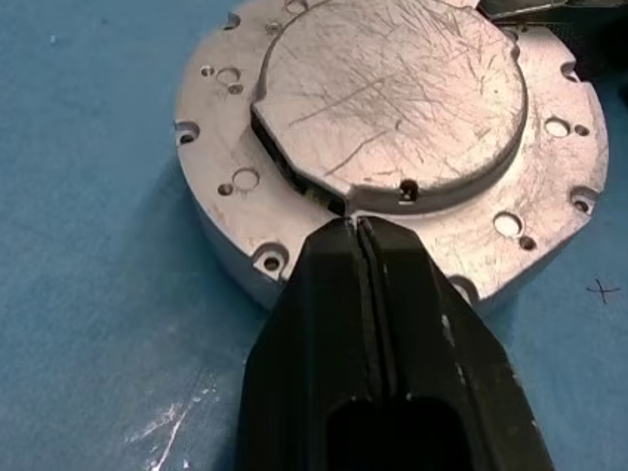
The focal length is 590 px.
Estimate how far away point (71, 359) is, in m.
0.120
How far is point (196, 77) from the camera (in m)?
0.122
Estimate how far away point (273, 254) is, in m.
0.101
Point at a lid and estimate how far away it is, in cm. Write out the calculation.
Location: (388, 95)
Edge pixels: (263, 73), (520, 133)
Span in pixels = sqrt((520 - 263)^2 + (133 - 73)^2) = 264 px
Actual span ≈ 5.2 cm
Distance = focal length * actual span / span in pixels = 590 * 5.2 / 264 = 11.6 cm
